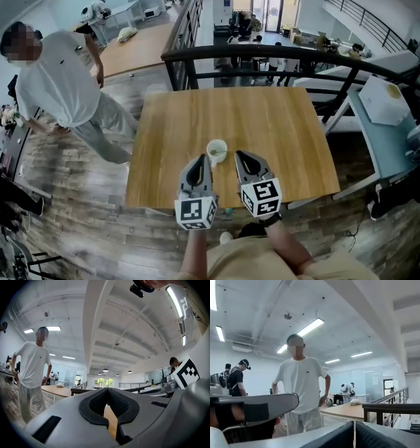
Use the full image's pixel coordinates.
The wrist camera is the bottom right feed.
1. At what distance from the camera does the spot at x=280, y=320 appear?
410.5 cm.
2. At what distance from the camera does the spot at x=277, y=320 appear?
410.4 cm.
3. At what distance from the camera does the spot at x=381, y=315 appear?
129.0 cm.
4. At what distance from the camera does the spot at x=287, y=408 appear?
13.9 cm.
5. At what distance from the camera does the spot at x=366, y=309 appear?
109.8 cm.
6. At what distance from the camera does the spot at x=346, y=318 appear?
350.3 cm.
